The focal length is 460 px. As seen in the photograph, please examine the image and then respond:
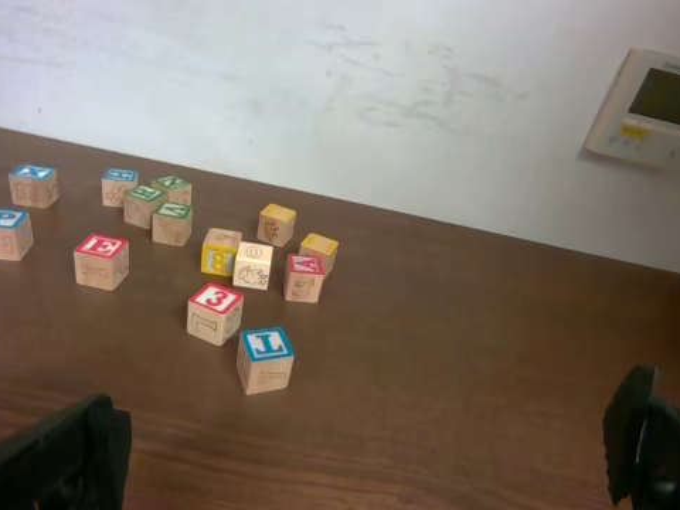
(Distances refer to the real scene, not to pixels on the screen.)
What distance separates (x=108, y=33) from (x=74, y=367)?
412 mm

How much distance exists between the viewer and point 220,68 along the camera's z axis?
545 mm

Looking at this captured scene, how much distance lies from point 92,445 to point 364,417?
25.3 centimetres

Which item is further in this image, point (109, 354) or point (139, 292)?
point (139, 292)

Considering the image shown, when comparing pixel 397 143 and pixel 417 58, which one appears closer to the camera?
pixel 417 58

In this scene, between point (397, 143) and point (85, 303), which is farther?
point (397, 143)

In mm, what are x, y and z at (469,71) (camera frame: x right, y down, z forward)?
(154, -218, 542)

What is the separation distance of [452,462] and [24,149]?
57.7cm

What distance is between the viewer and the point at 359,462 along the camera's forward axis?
28.3cm

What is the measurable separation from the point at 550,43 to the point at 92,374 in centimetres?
56.5

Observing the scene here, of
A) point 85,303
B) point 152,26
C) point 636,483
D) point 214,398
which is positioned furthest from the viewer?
point 152,26

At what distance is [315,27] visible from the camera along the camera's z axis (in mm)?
521

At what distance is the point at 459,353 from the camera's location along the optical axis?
0.399m

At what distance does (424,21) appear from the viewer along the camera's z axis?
51.7 cm

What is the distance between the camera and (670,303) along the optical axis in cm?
58.1

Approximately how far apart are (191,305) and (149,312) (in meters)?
0.048

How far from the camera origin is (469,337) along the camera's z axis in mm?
420

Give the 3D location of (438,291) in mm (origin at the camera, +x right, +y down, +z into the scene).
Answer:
(103, 38, 479)

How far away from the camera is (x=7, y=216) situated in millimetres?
370

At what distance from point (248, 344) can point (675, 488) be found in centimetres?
25.9

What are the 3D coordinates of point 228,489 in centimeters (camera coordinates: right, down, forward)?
(-6.1, 12.8, 25.1)

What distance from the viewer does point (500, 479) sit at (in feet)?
0.968

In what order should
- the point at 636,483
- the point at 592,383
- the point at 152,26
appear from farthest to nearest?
the point at 152,26 > the point at 592,383 > the point at 636,483
